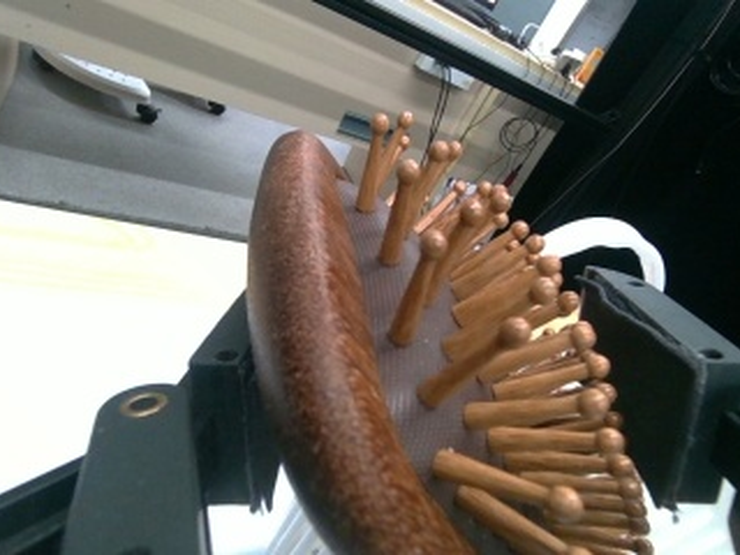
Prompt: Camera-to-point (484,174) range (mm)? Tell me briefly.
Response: 1627 millimetres.

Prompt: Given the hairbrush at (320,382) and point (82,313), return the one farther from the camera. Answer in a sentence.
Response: Point (82,313) is deeper.

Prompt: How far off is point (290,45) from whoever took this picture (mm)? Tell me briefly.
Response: Maybe 1178 millimetres.

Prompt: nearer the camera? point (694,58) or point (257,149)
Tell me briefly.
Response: Looks like point (694,58).

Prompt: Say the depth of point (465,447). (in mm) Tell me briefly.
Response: Approximately 69 millimetres.

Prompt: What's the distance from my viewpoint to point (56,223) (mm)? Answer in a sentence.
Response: Its depth is about 293 millimetres.

